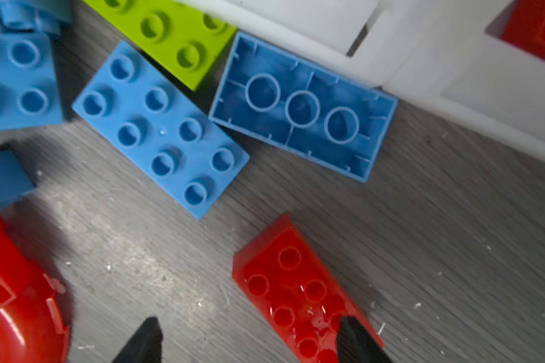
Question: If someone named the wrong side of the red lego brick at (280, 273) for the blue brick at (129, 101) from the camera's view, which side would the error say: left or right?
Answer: right

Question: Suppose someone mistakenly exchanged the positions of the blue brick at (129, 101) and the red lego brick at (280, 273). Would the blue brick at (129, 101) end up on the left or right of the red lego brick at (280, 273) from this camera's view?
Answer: right

